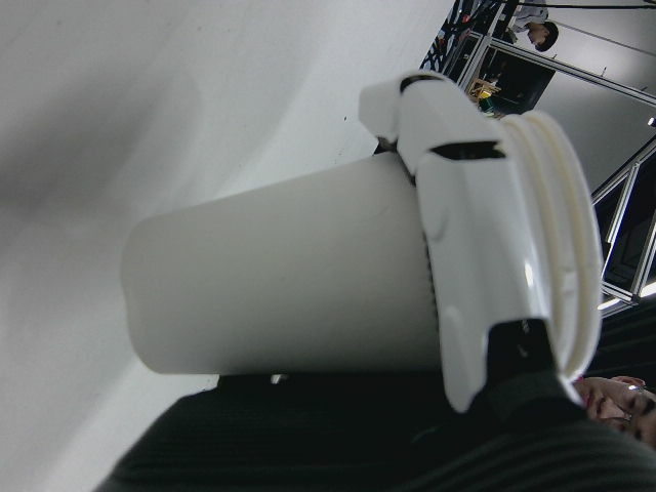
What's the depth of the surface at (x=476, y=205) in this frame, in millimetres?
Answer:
Its depth is about 79 mm.
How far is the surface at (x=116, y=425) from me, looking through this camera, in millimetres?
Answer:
I'd estimate 242 mm.
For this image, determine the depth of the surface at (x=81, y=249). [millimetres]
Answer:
Looks like 164 mm.
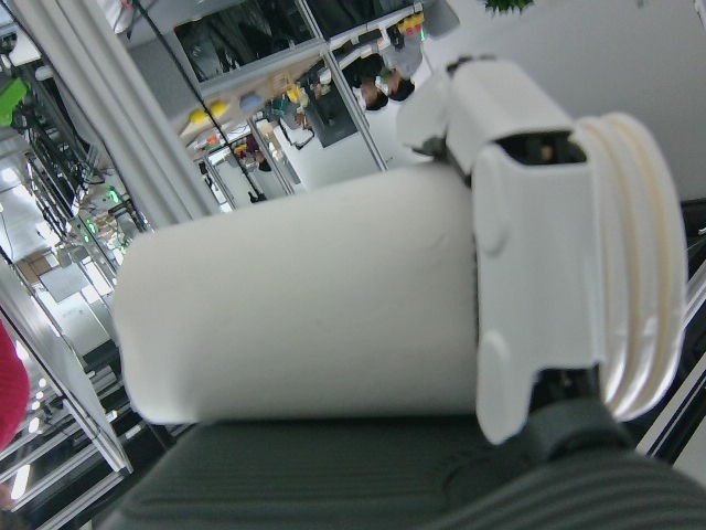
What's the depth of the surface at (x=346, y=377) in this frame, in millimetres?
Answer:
Its depth is about 113 mm.
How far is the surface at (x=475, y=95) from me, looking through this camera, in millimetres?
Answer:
I'd estimate 99 mm.
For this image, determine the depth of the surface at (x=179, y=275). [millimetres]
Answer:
Looks like 123 mm.
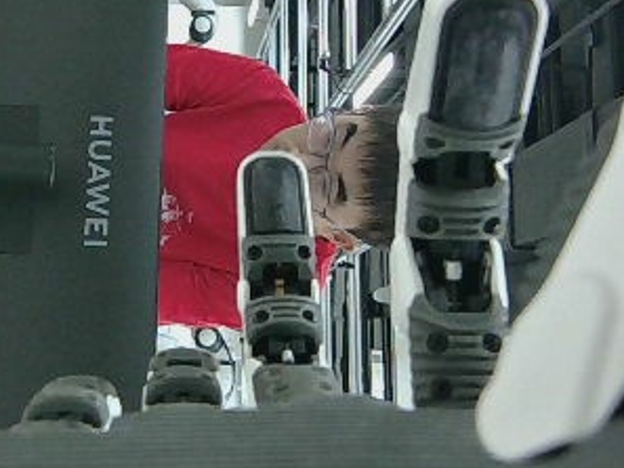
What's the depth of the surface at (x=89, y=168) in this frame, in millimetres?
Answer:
Its depth is about 768 mm.
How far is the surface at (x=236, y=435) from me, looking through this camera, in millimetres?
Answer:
I'd estimate 105 mm.
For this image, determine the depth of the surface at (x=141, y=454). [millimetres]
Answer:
Looks like 102 mm.
